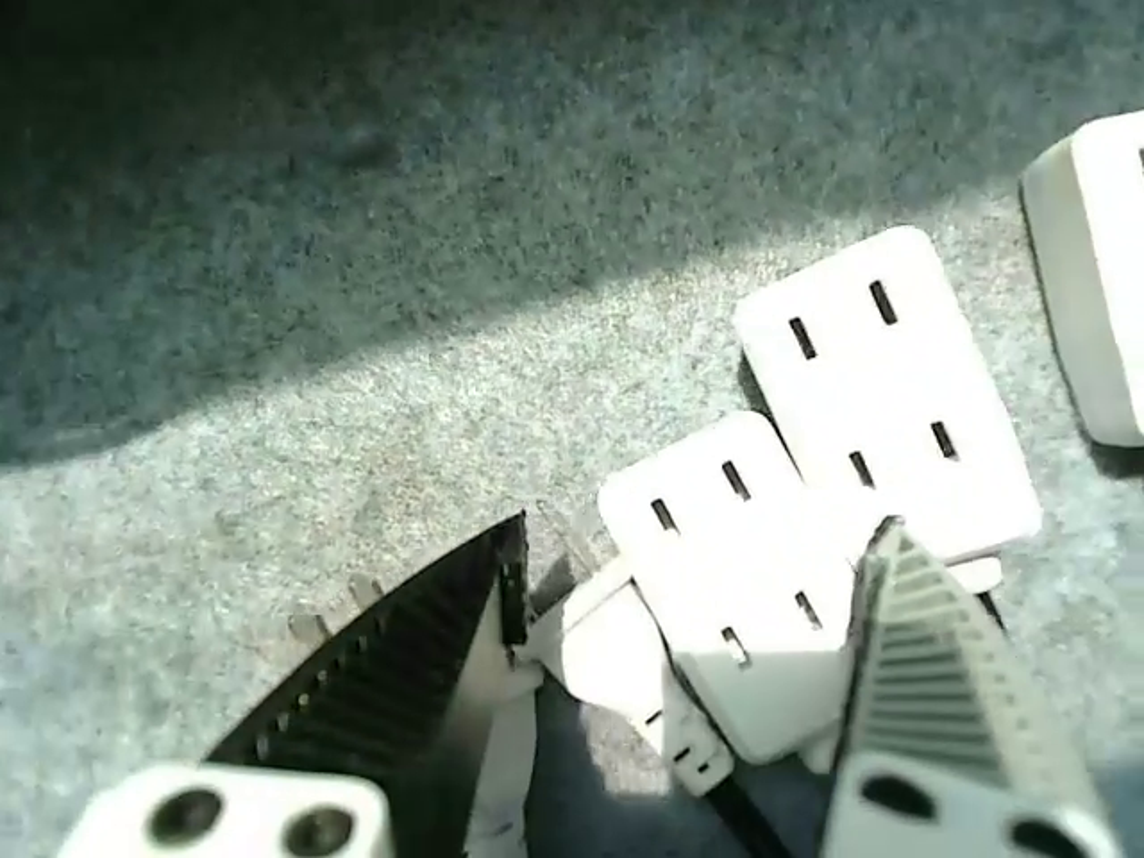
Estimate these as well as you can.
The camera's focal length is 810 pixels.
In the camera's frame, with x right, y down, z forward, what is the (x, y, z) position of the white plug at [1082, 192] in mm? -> (75, -35, 119)
